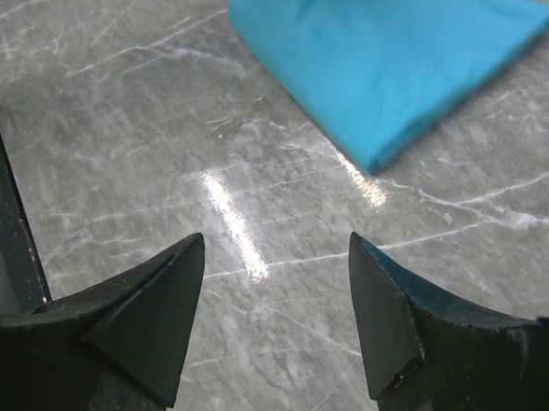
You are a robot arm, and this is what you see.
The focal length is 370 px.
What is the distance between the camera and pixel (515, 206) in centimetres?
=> 28.4 centimetres
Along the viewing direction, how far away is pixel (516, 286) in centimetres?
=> 27.4 centimetres
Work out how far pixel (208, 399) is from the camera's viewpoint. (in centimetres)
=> 33.4 centimetres
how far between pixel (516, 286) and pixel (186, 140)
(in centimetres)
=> 33.1 centimetres
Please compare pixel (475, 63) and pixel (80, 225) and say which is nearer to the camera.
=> pixel (475, 63)
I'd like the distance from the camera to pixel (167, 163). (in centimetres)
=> 39.5 centimetres
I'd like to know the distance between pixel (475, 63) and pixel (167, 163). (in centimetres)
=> 30.7 centimetres
